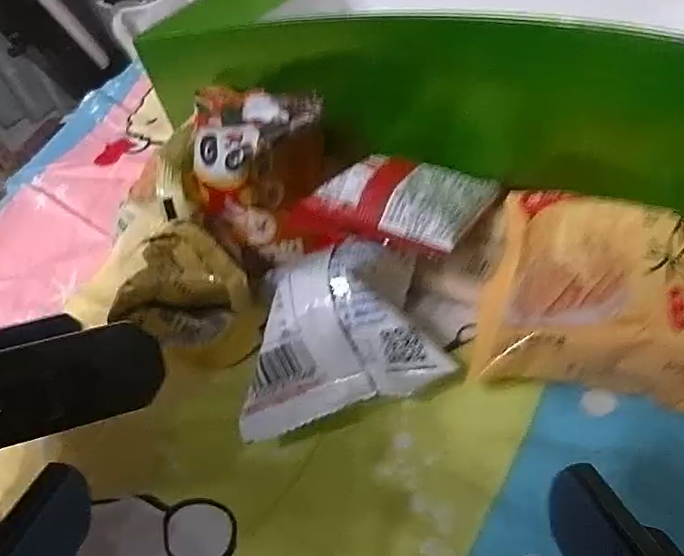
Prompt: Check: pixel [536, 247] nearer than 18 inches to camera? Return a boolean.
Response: True

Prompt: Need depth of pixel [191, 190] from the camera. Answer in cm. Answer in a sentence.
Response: The estimated depth of pixel [191, 190] from the camera is 22.9 centimetres.

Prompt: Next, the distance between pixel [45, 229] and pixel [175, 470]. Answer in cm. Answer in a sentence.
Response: As the crow flies, pixel [45, 229] to pixel [175, 470] is 21.6 centimetres.

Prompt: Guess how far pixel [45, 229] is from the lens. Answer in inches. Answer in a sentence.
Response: Pixel [45, 229] is at a depth of 12.8 inches.

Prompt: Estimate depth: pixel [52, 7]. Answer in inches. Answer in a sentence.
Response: The distance between the lens and pixel [52, 7] is 44.1 inches.

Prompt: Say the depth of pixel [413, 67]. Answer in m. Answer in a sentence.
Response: In this image, the depth of pixel [413, 67] is roughly 0.202 metres.

